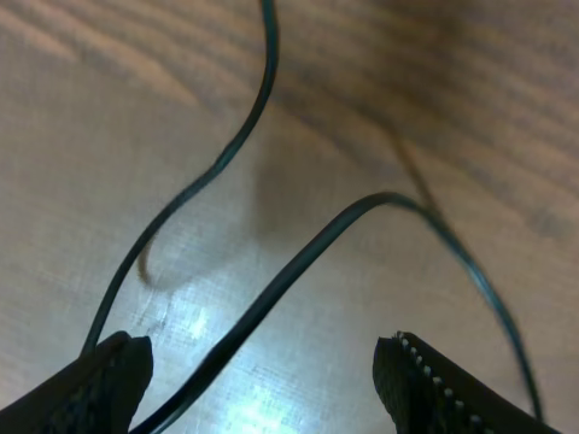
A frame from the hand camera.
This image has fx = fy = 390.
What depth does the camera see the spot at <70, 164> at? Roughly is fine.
Around 18 centimetres.
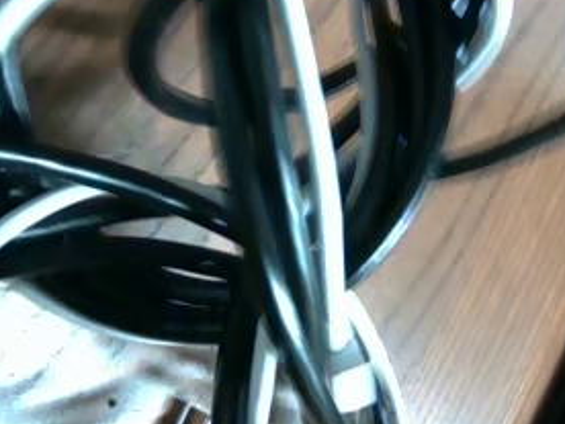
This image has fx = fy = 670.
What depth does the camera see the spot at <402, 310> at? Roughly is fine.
Around 21 centimetres.
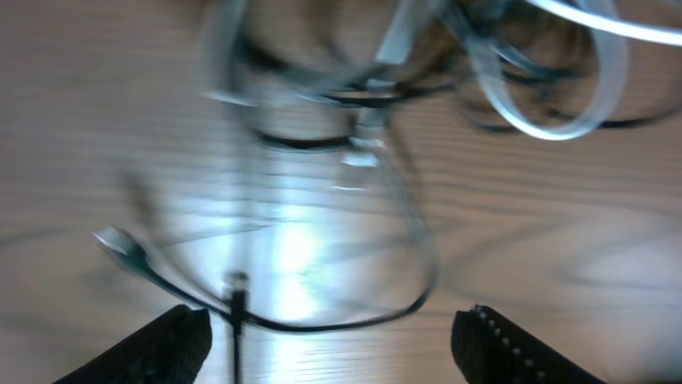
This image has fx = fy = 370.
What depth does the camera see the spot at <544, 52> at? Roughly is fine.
Around 20 centimetres.
